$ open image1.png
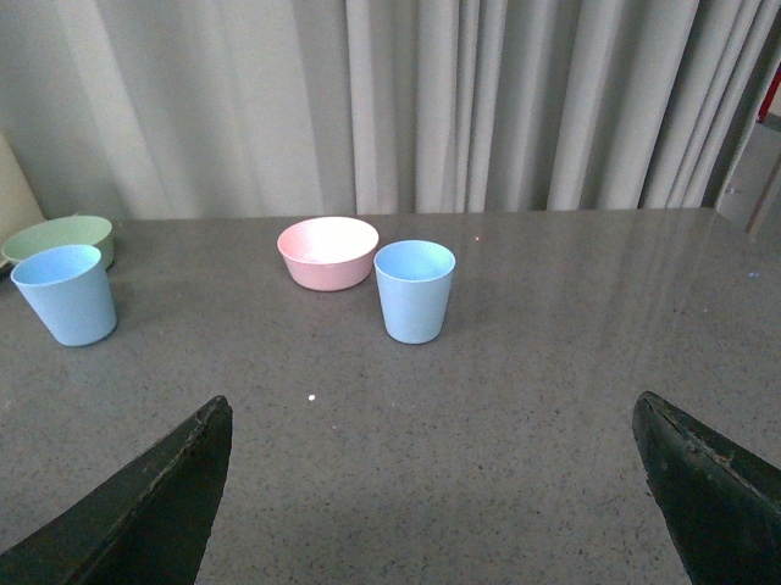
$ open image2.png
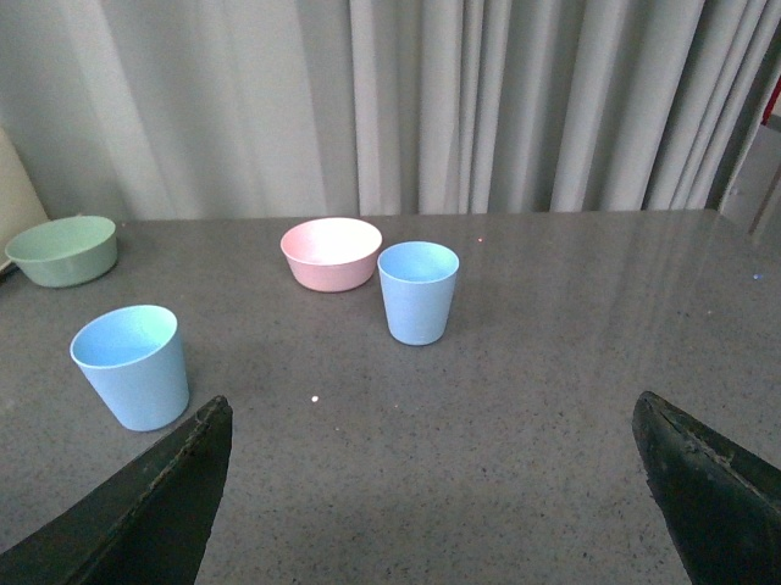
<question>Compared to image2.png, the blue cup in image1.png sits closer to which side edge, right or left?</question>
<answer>right</answer>
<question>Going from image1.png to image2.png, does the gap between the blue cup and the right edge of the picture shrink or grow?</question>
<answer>grow</answer>
